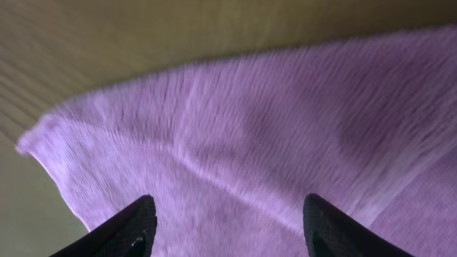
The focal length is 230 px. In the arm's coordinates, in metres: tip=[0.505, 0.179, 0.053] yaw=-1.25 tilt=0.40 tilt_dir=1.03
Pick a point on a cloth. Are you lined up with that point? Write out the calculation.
Cloth: at (227, 135)
Going straight down, the gripper lands at: (250, 170)
Offset right in the image ≈ -0.016 m
Offset up in the image ≈ 0.021 m
Image right, in the arm's axes = (cos(yaw), sin(yaw)) = (cos(-1.25), sin(-1.25)) = (0.315, -0.949)
Image up, in the arm's axes = (-sin(yaw), cos(yaw)) = (0.949, 0.315)
Move = offset right · image right + offset up · image up = -0.016 · (0.315, -0.949) + 0.021 · (0.949, 0.315) = (0.015, 0.022) m
Target = tip + move = (0.505, 0.179) + (0.015, 0.022) = (0.520, 0.201) m
Length of the move = √(0.015² + 0.022²) = 0.027 m
Lined up (within 0.02 m)? 0.027 ≥ 0.02, so no
